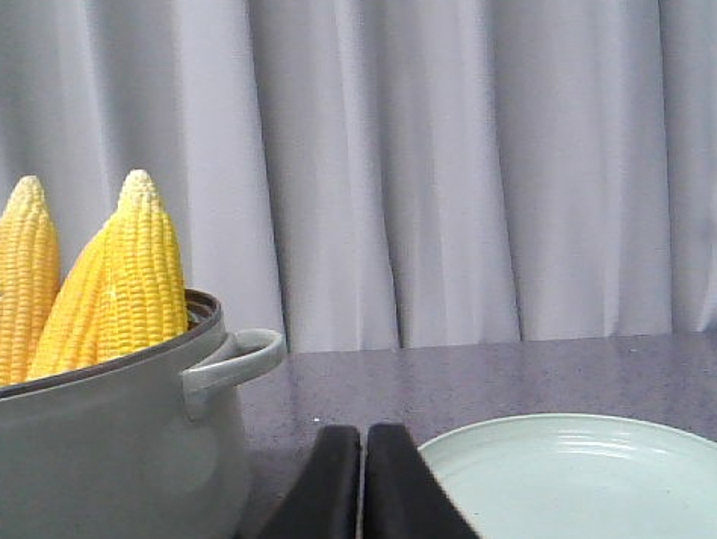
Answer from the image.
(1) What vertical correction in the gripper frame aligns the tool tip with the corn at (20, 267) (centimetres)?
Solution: 7.9 down
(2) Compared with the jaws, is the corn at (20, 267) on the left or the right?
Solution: left
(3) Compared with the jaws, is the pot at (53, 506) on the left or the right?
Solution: left
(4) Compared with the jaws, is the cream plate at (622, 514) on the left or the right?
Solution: right
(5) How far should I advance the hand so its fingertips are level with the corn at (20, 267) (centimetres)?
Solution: 33.3
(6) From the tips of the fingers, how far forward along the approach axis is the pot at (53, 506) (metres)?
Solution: 0.152
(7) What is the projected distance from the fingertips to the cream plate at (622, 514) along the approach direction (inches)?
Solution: 9.3
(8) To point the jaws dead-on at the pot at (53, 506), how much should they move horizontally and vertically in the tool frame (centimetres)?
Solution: 12.3 left and 11.8 down
